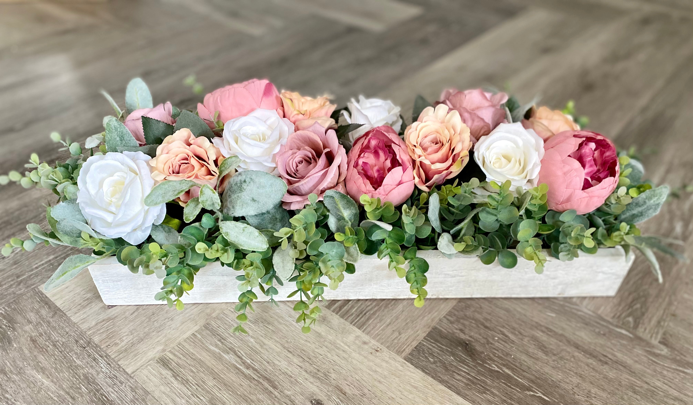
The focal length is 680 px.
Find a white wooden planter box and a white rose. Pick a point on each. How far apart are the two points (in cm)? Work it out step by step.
White wooden planter box: at (388, 280), depth ≈ 75.7 cm
White rose: at (118, 195), depth ≈ 65.9 cm
Gap across the image ≈ 28.3 cm
Depth gap = 75.7 - 65.9 = 9.8 cm
Total distance = √(gap across the image² + depth gap²) = √(28.3² + 9.8²) = 29.9 cm
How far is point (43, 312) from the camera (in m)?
0.736
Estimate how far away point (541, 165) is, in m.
0.732
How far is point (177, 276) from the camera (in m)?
0.674
